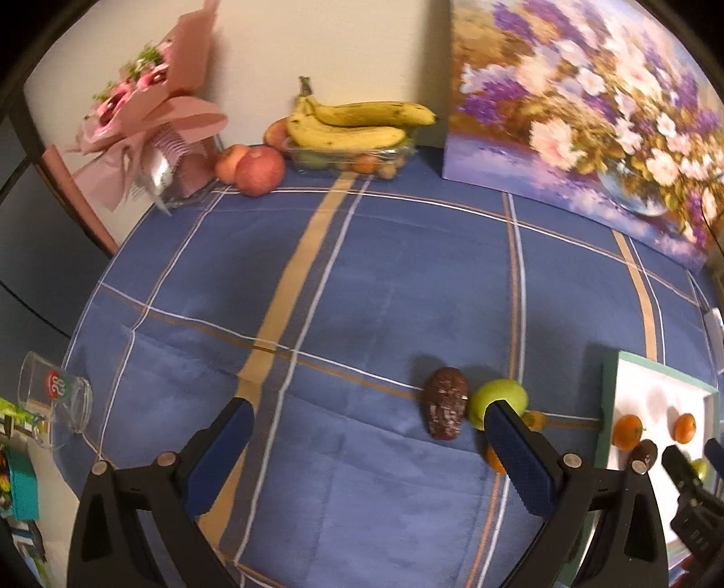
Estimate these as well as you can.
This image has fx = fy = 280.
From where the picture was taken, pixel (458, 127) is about 283 mm away.
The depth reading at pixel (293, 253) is 296 mm.
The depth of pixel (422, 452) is 196 mm.
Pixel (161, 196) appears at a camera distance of 312 mm.
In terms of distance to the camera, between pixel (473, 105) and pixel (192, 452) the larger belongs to pixel (473, 105).
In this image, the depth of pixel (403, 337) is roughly 242 mm.
